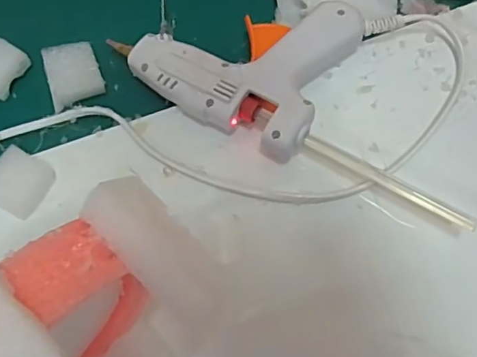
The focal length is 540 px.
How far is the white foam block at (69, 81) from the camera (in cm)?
34.0
